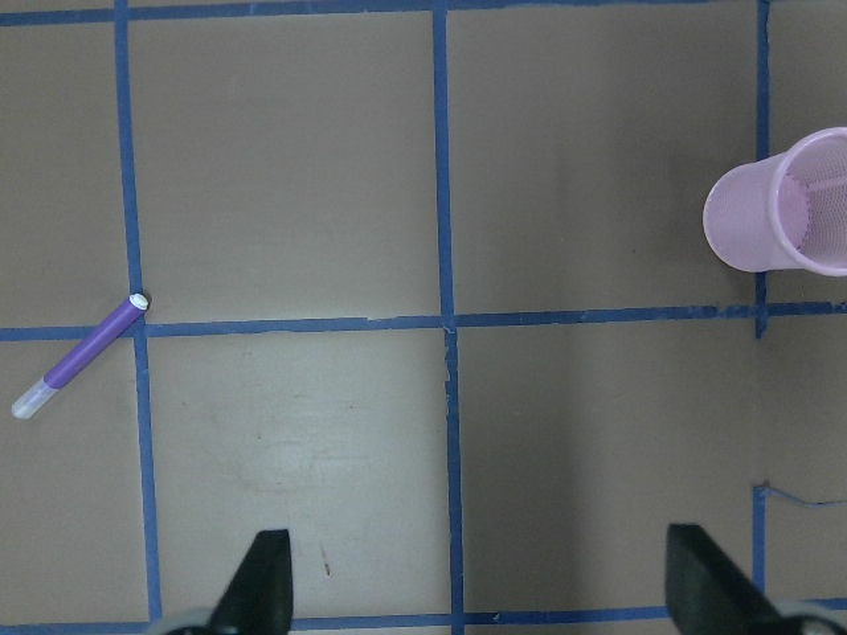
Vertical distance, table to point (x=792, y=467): 0.0 cm.
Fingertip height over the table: 31.8 cm.
